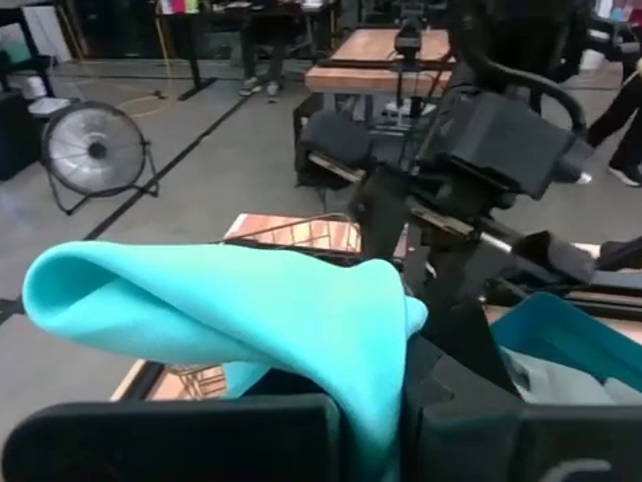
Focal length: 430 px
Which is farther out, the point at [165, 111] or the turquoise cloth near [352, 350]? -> the point at [165, 111]
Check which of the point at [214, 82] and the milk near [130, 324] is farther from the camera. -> not in frame
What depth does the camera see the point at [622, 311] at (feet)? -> 2.0 feet
